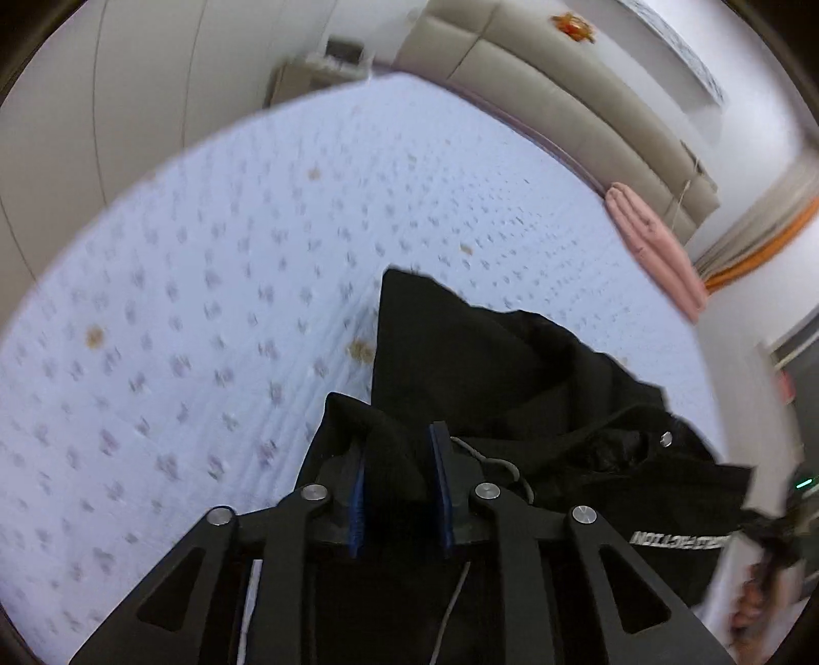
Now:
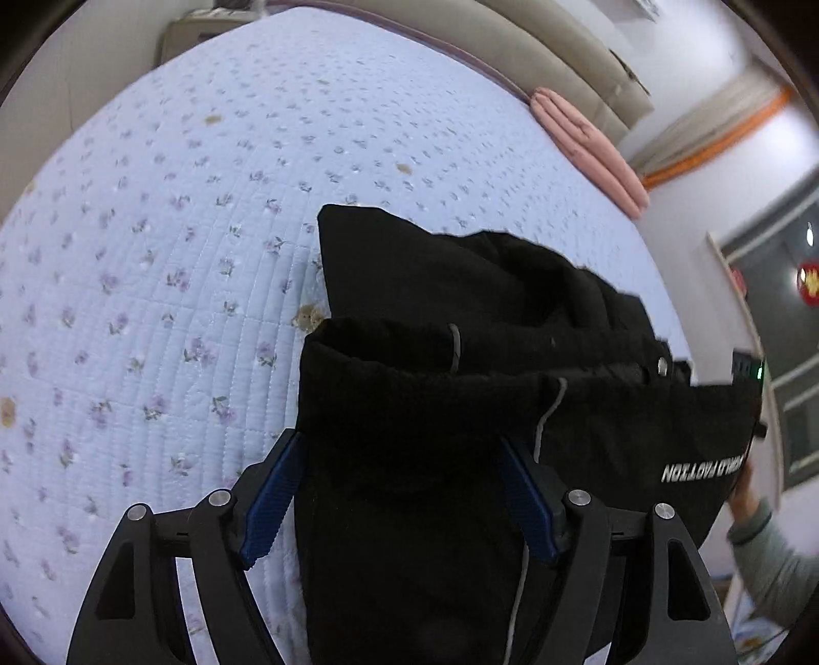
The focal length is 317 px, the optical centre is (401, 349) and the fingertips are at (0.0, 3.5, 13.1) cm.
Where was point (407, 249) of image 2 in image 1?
[445, 314]
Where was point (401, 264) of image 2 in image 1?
[438, 324]
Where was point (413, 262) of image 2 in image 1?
[449, 324]
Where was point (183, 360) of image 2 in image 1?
[257, 355]
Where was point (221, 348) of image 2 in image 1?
[288, 352]
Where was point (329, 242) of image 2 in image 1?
[386, 298]
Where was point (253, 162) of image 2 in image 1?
[341, 219]
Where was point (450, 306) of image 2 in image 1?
[471, 363]
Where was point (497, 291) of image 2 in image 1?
[511, 358]
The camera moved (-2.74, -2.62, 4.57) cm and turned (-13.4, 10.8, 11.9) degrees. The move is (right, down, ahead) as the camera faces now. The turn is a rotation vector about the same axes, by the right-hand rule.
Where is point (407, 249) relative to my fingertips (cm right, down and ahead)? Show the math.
Same point in image 1: (445, 314)
Lens distortion: small
Corrected for the turn = (445, 314) rotated by (13.4, -10.8, -11.9) degrees = (369, 234)
Disparity in x = 369 - 407 = -38 px
Pixels from centre = 369 - 401 = -32 px
Depth = (focal length * move right - pixels from centre * move ahead) / disparity = (317 * (-2.74) - (-32) * 4.57) / (-38) = (-868.58 - (-146.24)) / (-38) = -722.34 / (-38) = 19.0 cm
Right of the camera ≈ 0.3 cm
Down from the camera ≈ -6.2 cm
From the fingertips = (right, down, depth) - fingertips = (0.3, -6.2, 19.0) - (0.0, 3.5, 13.1) = (0.3, -9.7, 5.9) cm
Between the fingers? no
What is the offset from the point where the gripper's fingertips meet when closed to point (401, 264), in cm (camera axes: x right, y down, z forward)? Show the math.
Same point in image 1: (438, 324)
Lens distortion: small
Corrected for the turn = (438, 324) rotated by (13.4, -10.8, -11.9) degrees = (364, 246)
Disparity in x = 364 - 401 = -37 px
Pixels from centre = 364 - 401 = -37 px
Depth = (focal length * move right - pixels from centre * move ahead) / disparity = (317 * (-2.74) - (-37) * 4.57) / (-37) = (-868.58 - (-169.09)) / (-37) = -699.49 / (-37) = 18.9 cm
Right of the camera = (x - centre x) * depth / focal length = (401 - 401) * 18.9 / 317 = 0.0 cm
Down from the camera = (y - centre y) * depth / focal length = (264 - 349) * 18.9 / 317 = -5.1 cm
From the fingertips = (right, down, depth) - fingertips = (0.0, -5.1, 18.9) - (0.0, 3.5, 13.1) = (0.0, -8.6, 5.8) cm
Between the fingers? no
